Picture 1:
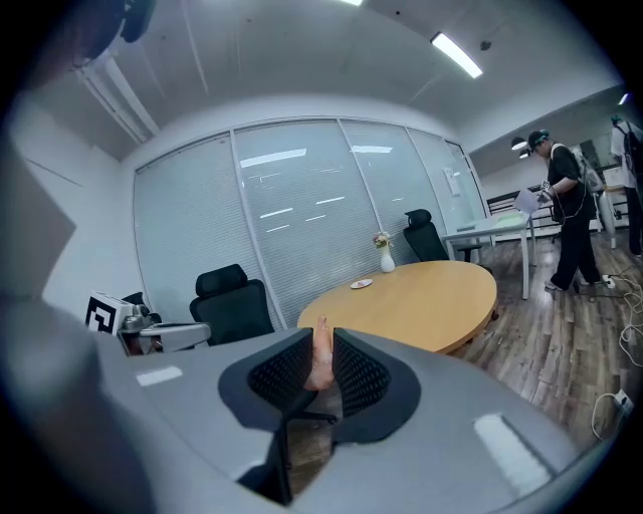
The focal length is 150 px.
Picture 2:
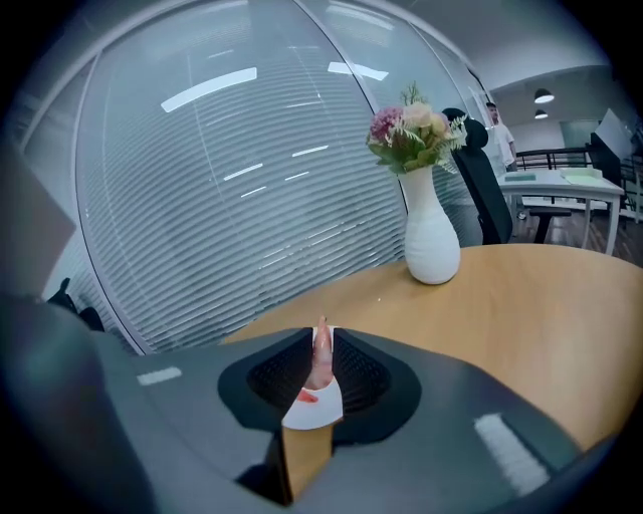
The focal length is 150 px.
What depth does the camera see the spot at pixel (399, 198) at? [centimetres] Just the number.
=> 49
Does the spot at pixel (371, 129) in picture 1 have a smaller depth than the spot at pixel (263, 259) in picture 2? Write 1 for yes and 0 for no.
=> 0
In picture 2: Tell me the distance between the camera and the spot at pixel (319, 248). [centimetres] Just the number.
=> 43
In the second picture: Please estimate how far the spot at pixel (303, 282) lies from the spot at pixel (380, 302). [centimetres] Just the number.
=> 23
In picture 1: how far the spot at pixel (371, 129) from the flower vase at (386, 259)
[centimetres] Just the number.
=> 165
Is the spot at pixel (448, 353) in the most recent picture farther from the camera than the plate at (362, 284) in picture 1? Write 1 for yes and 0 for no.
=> 0
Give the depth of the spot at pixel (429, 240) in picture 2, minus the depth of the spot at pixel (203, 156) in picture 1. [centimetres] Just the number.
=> -80
